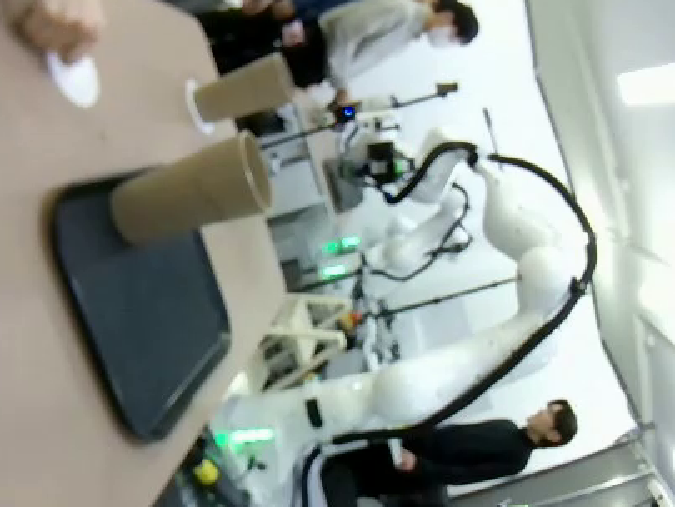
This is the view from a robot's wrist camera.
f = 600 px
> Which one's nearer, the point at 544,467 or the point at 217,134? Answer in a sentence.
The point at 217,134 is nearer the lens.
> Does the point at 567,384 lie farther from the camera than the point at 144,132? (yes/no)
Yes.
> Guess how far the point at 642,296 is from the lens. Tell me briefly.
Around 402.0 cm.
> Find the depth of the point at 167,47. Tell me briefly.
Around 91.1 cm.
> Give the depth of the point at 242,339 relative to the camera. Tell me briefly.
Maybe 90.1 cm.
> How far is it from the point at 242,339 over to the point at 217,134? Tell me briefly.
Estimated: 39.0 cm.
